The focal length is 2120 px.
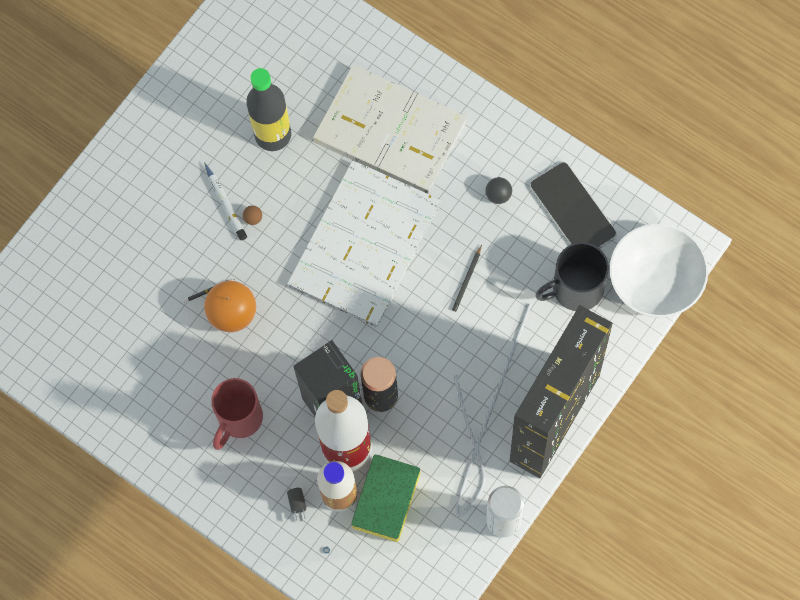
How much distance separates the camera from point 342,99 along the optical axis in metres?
3.412

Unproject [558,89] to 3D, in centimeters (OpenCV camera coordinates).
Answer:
(32.7, -43.5, 437.1)

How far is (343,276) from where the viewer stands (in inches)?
131.09

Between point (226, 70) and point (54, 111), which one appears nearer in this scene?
point (226, 70)

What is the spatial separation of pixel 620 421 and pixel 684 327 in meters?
0.233

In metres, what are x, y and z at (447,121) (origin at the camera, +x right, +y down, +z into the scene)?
(0.076, -0.286, 3.396)

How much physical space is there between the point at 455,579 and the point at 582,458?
985 millimetres

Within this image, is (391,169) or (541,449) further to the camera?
(391,169)

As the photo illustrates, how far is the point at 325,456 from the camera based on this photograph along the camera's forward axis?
3.208 metres

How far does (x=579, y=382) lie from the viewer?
3005 millimetres

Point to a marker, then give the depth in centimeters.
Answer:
[226,204], 337.3 centimeters

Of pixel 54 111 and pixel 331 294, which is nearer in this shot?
pixel 331 294

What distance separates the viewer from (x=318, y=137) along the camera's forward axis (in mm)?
3394

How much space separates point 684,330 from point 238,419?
1246 mm

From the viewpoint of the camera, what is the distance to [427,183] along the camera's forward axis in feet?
11.043

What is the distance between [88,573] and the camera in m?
4.096

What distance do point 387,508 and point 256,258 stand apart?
1.516ft

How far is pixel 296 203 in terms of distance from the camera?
3.385m
